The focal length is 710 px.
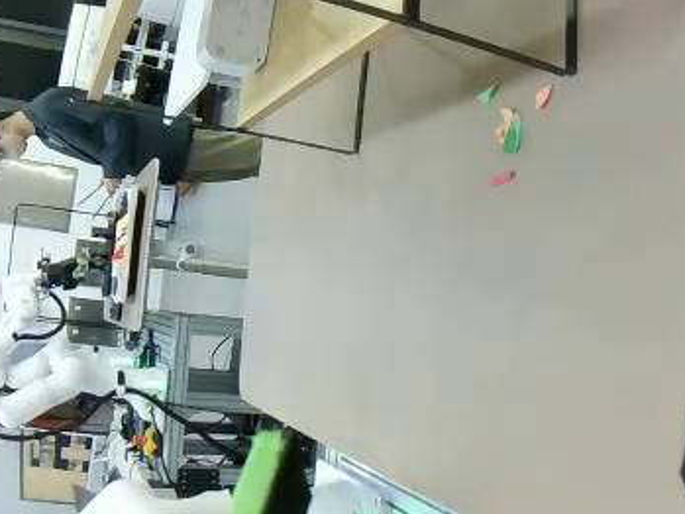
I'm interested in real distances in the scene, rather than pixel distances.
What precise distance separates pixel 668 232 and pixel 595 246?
7.1 centimetres

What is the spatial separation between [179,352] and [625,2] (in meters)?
2.15

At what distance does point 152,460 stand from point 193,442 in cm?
18.1

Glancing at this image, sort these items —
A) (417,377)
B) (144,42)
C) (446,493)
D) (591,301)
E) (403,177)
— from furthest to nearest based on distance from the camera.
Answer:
(144,42) > (403,177) > (417,377) > (446,493) > (591,301)

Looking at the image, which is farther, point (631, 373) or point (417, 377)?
point (417, 377)

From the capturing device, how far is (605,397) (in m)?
0.47

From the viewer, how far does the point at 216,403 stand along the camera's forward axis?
246.3cm

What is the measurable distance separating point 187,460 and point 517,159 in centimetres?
225.5

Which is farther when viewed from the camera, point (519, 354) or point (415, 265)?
point (415, 265)

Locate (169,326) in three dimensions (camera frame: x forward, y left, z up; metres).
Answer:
(2.607, 0.653, -0.264)

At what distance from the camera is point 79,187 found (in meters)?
5.51

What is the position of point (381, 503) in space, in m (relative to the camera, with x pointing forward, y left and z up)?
(1.020, -0.054, -0.371)

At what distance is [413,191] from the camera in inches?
29.80

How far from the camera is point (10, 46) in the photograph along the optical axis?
4678mm

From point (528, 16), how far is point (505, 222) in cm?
19.1

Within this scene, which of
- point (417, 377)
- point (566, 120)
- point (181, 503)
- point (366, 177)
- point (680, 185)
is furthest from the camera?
point (181, 503)

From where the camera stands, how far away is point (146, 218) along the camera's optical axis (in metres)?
2.31

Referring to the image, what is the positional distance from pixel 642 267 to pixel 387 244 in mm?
378

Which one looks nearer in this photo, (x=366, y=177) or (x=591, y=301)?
(x=591, y=301)

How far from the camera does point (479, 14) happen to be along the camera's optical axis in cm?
67.3

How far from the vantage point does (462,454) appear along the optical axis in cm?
62.0

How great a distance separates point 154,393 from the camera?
2.52 m

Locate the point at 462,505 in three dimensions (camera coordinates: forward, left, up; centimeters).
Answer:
(61.1, -10.6, -22.7)
